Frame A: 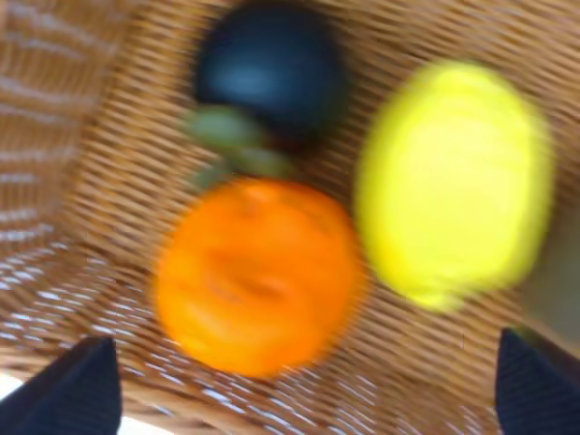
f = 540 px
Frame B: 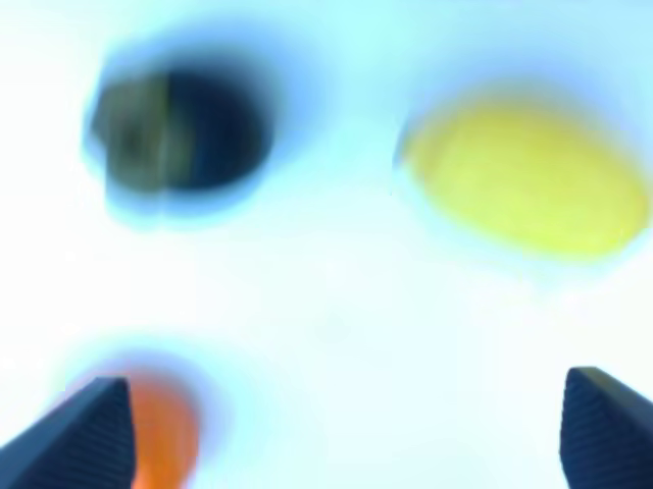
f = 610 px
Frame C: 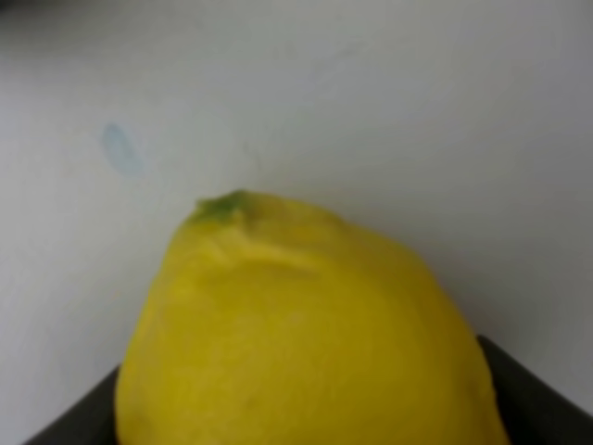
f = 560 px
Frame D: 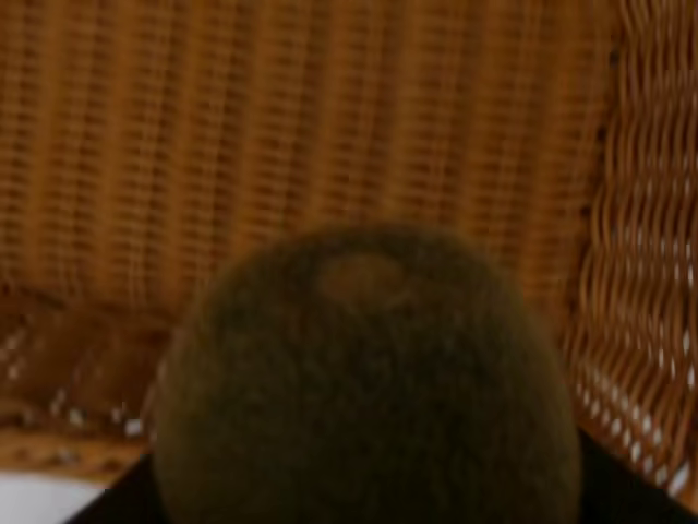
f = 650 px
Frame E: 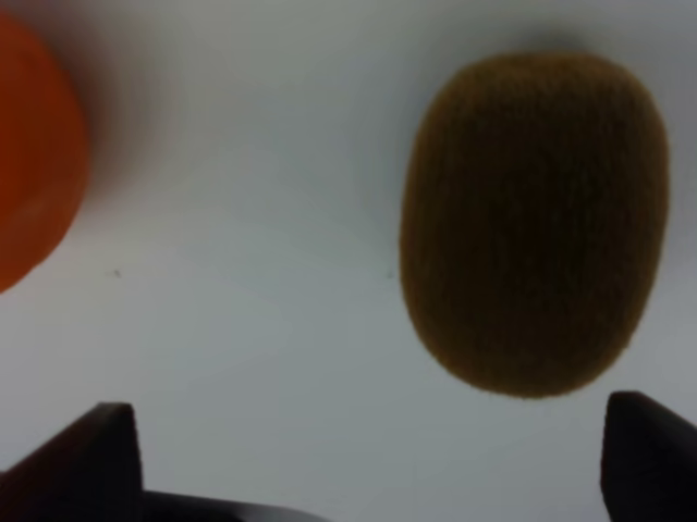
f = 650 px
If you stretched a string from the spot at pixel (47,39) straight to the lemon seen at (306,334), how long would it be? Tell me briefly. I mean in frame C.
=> Close to 78 millimetres.
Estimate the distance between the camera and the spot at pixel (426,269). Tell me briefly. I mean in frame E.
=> Depth: 144 millimetres.
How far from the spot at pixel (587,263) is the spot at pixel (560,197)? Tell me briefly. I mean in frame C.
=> I'd say 18 millimetres.
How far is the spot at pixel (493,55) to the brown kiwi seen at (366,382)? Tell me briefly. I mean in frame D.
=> Around 195 millimetres.
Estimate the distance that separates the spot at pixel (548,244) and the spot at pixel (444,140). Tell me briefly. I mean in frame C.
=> They're about 36 millimetres apart.
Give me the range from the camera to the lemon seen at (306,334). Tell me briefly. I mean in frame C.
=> 78 millimetres from the camera.
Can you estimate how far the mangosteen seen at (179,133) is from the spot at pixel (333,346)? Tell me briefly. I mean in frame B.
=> Somewhere around 128 millimetres.
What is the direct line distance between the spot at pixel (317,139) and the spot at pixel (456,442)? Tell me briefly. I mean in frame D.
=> I'd say 185 millimetres.
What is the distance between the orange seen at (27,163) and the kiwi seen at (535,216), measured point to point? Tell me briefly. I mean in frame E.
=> About 104 millimetres.
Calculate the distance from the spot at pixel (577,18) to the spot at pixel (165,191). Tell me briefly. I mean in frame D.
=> 162 millimetres or so.
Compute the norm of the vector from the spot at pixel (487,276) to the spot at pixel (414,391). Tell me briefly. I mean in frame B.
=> The distance is about 66 millimetres.
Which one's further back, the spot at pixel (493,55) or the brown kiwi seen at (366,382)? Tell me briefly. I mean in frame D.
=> I think the spot at pixel (493,55).
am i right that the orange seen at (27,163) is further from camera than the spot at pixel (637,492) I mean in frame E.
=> yes
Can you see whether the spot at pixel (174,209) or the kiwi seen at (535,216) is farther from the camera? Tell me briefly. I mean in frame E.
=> I think the spot at pixel (174,209).
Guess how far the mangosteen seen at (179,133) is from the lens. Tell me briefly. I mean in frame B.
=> Depth: 202 millimetres.
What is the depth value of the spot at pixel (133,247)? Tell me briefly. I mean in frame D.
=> Roughly 249 millimetres.
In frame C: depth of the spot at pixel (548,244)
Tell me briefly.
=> Approximately 130 millimetres.
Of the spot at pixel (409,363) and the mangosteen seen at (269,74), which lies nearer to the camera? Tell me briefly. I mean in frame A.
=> Should be the mangosteen seen at (269,74).
